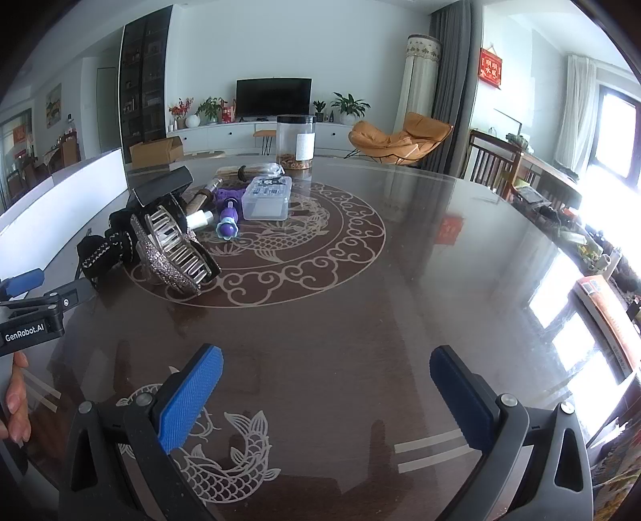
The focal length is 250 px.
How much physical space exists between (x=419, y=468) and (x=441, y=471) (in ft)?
0.053

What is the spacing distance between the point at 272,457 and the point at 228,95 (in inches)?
128.34

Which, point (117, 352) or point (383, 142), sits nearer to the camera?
point (117, 352)

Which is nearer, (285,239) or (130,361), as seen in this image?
(130,361)

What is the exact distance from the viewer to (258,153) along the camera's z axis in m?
2.527

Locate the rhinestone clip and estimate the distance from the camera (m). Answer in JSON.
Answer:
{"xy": [176, 253], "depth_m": 0.188}

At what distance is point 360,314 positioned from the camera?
8.13 inches

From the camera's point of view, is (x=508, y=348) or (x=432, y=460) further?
(x=508, y=348)

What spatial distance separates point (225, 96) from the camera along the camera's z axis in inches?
87.04

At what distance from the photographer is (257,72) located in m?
2.069

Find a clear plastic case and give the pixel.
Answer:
(269,198)

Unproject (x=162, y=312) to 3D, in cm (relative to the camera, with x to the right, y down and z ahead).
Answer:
(-14.3, 3.3, 18.4)

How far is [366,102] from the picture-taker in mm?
2359

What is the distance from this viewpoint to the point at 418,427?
5.16 inches

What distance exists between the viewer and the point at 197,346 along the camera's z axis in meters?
0.165

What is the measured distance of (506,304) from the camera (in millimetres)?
229

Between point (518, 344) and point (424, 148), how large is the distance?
2.088 m

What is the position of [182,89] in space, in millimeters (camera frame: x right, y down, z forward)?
(-1768, -2321, 2039)

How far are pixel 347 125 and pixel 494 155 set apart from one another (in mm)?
1642
